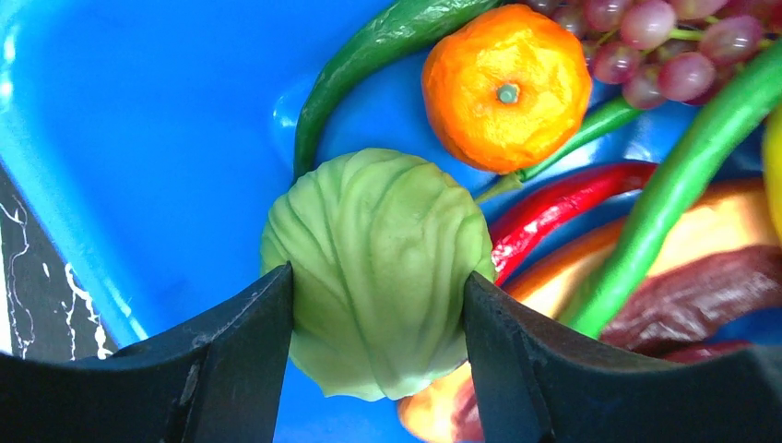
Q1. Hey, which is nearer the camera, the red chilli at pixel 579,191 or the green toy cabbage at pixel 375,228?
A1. That's the green toy cabbage.

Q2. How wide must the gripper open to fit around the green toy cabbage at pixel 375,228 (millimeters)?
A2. About 72 millimeters, judging by the image.

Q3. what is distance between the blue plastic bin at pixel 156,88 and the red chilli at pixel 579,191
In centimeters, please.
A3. They're about 19.0 centimeters apart.

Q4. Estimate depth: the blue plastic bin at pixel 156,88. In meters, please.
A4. That's 0.153 meters.

